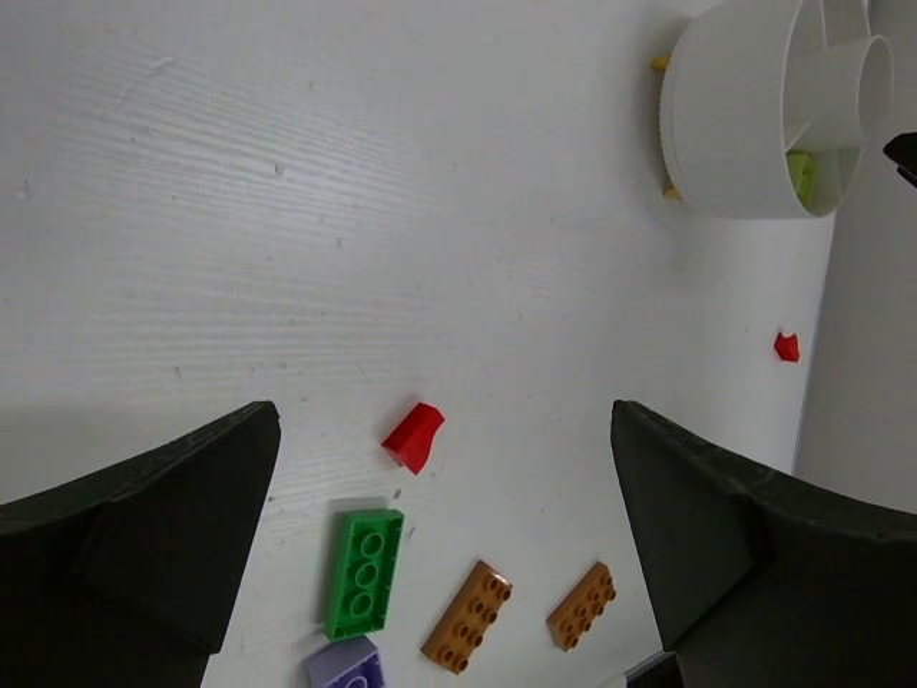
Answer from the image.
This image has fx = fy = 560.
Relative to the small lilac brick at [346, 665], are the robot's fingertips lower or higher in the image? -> Higher.
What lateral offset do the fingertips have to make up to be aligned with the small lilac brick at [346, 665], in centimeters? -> Left: 5.2 cm.
